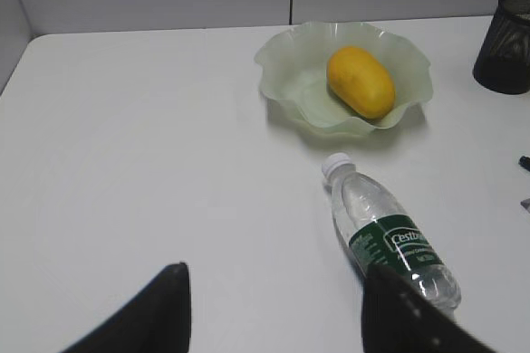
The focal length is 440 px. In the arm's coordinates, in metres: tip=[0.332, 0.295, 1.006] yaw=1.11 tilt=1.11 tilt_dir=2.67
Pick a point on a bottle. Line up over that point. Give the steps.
Bottle: at (392, 243)
Spot straight below the gripper: below the image
Gap right in the image ≈ 0.106 m
Gap up in the image ≈ 0.150 m
Image right, in the arm's axes = (cos(yaw), sin(yaw)) = (cos(1.11), sin(1.11)) = (0.445, 0.896)
Image up, in the arm's axes = (-sin(yaw), cos(yaw)) = (-0.896, 0.445)
Move = gap right × image right + gap up × image up = 0.106 × (0.445, 0.896) + 0.150 × (-0.896, 0.445) = (-0.087, 0.162) m
Target = tip + move = (0.332, 0.295) + (-0.087, 0.162) = (0.245, 0.457) m
Distance to move = √((-0.087)² + 0.162²) = 0.184 m
Lined up before moving (within 0.02 m)? 0.184 ≥ 0.02, so no
